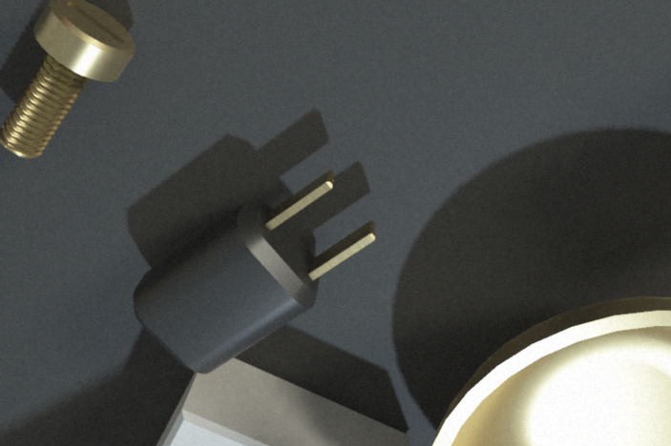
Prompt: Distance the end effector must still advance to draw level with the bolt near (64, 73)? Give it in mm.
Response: The bolt near (64, 73): 50mm.

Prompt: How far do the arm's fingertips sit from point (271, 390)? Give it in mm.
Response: That's about 73mm.

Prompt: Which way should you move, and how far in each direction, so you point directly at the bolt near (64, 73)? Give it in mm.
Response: I'd say 56mm left and 32mm up.

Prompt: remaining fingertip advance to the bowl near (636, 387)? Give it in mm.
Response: The bowl near (636, 387) is 58mm ahead.

